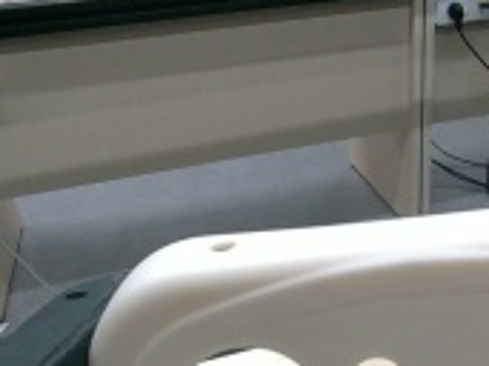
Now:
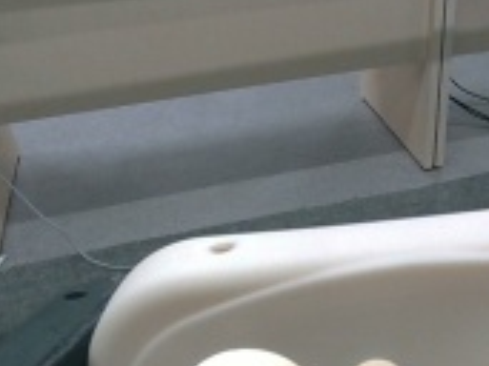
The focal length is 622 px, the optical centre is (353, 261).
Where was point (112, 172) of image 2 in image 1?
[112, 241]
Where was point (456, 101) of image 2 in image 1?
[438, 164]
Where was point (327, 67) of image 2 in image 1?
[315, 137]
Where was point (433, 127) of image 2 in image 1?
[417, 189]
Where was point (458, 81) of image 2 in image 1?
[441, 146]
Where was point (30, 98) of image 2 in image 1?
[35, 173]
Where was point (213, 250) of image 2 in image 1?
on the gripper
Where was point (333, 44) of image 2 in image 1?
[320, 116]
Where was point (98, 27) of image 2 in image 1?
[101, 106]
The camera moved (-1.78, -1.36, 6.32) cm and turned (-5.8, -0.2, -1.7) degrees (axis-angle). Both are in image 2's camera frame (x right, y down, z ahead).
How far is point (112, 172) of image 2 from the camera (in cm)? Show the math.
In image 1: (112, 241)
Lens distortion: small
Corrected for the turn = (112, 241) rotated by (5.8, 0.2, 1.7) degrees = (114, 170)
Shift in x = 114 - 112 = 2 px, too small to triangulate
Estimated depth ~ 185.9 cm
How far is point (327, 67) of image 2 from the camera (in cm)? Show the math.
In image 1: (315, 137)
Lens distortion: small
Corrected for the turn = (315, 137) rotated by (5.8, 0.2, 1.7) degrees = (321, 69)
Shift in x = 321 - 327 = -6 px, too small to triangulate
Estimated depth ~ 156.1 cm
